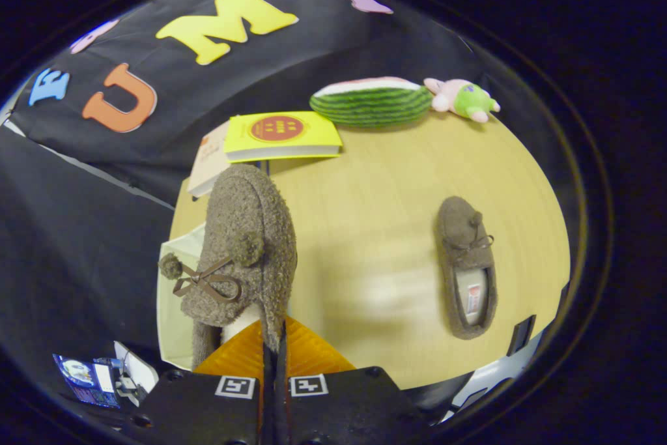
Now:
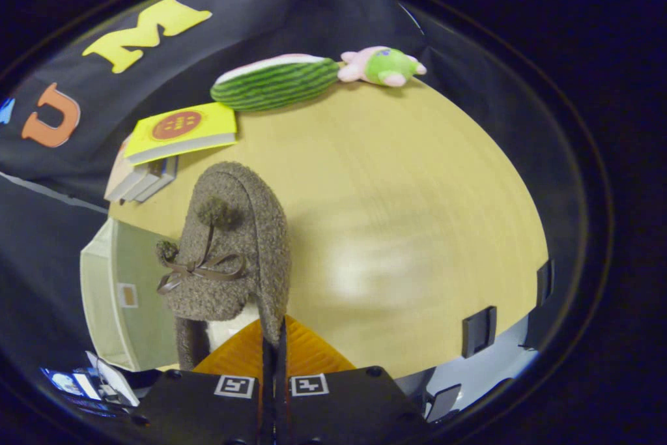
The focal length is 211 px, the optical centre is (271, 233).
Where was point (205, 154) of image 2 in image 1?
[303, 163]
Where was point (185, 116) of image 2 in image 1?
[285, 121]
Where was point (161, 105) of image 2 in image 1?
[245, 105]
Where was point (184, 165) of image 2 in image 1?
[277, 170]
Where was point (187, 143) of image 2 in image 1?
[291, 149]
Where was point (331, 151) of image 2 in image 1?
[433, 176]
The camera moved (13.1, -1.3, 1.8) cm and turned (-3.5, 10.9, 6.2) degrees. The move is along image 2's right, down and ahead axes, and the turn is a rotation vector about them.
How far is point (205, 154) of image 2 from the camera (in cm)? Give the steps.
Same point in image 1: (303, 163)
Lens distortion: too large to triangulate
Estimated depth ≈ 46.9 cm
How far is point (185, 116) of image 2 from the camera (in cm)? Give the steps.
Same point in image 1: (285, 121)
Lens distortion: too large to triangulate
Estimated depth ≈ 41.8 cm
